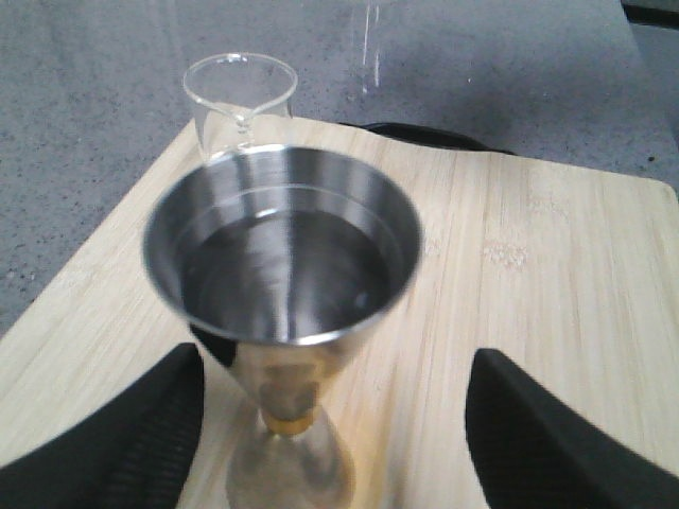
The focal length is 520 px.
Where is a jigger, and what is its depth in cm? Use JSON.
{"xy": [281, 248], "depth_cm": 10.9}
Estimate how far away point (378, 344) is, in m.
0.210
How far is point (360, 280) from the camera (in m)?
0.105
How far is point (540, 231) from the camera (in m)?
0.263
